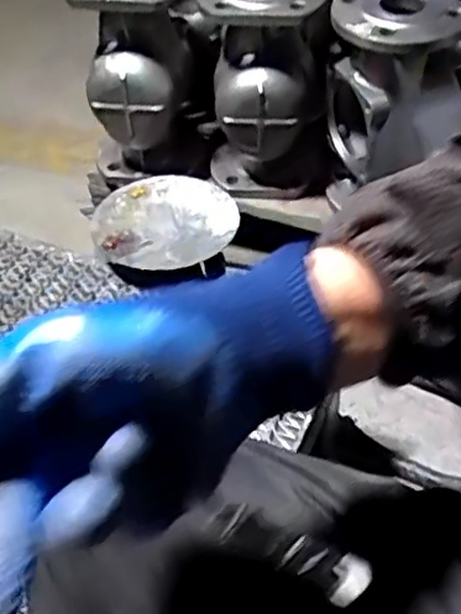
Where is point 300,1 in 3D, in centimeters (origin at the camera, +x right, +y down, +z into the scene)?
(8.0, -34.4, 77.7)

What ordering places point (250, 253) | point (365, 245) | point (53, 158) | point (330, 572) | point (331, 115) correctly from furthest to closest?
point (53, 158)
point (250, 253)
point (331, 115)
point (365, 245)
point (330, 572)

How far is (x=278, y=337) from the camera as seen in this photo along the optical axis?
267mm

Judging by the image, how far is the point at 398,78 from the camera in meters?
0.766

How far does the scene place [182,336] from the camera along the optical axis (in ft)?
0.817

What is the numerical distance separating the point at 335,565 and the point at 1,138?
4.089ft

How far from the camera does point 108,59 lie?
0.892 m

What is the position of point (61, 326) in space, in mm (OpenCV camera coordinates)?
(-61, 7, 251)

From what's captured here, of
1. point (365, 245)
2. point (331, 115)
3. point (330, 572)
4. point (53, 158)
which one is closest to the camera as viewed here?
point (330, 572)

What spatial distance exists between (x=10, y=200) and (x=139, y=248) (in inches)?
29.09

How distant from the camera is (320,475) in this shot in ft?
1.273

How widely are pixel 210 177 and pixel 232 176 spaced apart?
0.064m

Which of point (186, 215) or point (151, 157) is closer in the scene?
point (186, 215)

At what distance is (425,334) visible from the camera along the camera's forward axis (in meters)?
0.300

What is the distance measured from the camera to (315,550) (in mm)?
270

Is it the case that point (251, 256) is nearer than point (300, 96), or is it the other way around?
point (300, 96)

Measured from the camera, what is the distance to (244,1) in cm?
78.8

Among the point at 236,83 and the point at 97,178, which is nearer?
the point at 236,83

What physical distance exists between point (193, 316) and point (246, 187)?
766mm

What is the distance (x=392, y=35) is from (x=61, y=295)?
46.7 cm

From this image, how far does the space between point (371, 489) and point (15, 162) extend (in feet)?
3.881

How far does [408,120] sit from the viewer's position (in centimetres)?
58.9

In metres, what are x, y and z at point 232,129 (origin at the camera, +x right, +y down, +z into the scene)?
(0.003, -0.227, 0.882)
